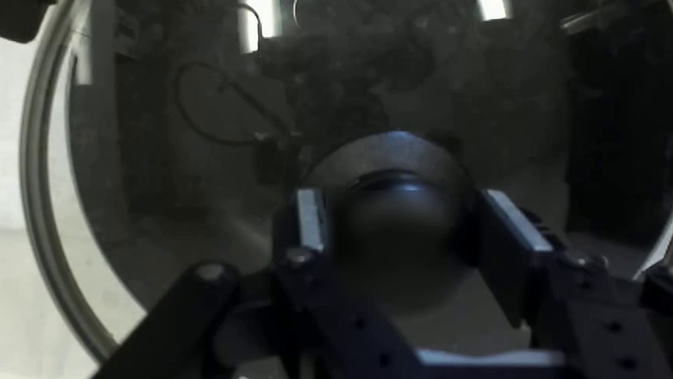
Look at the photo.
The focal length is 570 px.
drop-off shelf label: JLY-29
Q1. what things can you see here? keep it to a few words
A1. black gripper, dark round knob, shiny round dark surface with a metal rim, pale surface

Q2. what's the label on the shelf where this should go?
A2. the drop-off shelf label is JLY-29.

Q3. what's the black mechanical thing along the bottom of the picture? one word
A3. gripper

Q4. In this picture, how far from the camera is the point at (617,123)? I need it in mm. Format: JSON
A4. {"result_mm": 212}

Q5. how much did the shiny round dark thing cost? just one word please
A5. unknown

